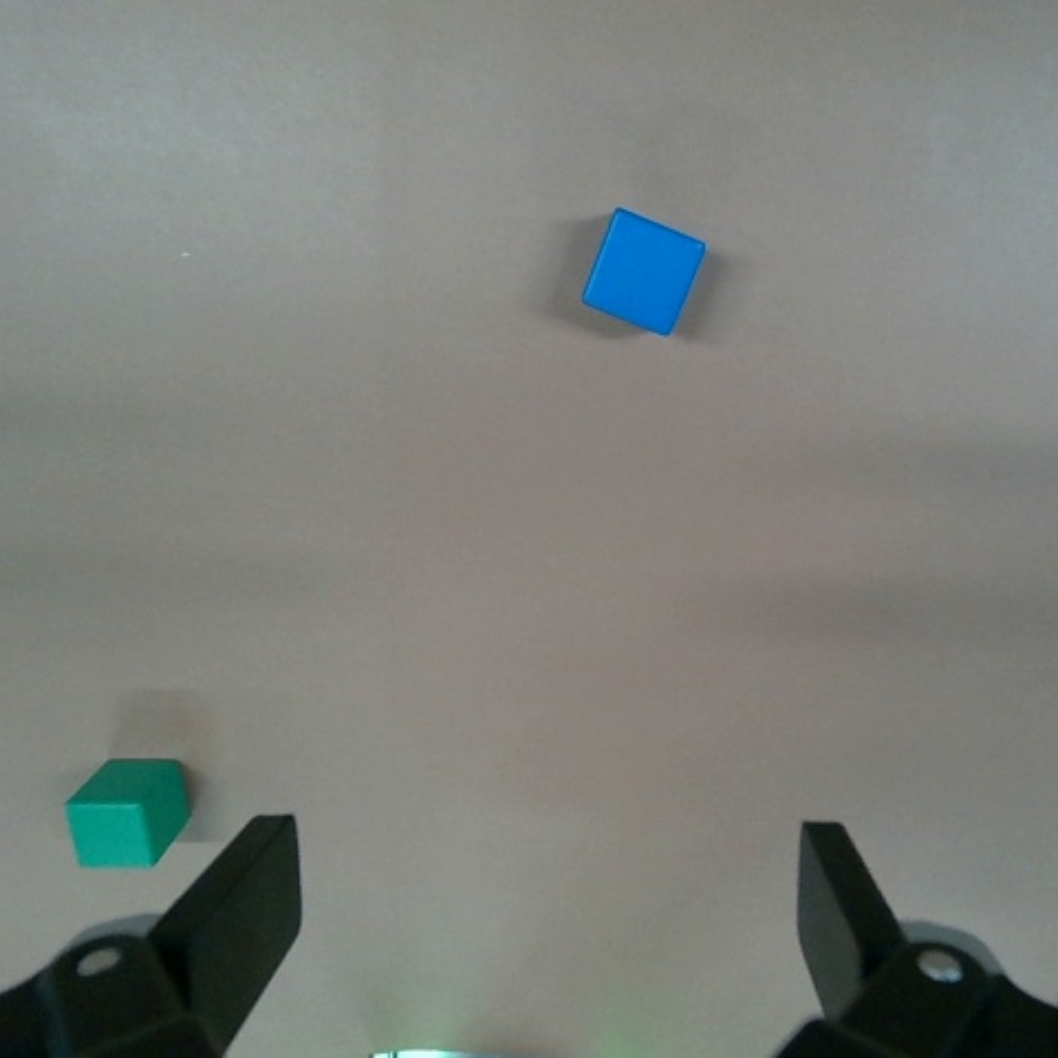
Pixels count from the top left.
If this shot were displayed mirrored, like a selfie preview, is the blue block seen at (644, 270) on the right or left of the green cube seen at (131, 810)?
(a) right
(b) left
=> (b) left
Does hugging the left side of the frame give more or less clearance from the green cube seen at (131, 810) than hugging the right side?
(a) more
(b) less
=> (b) less
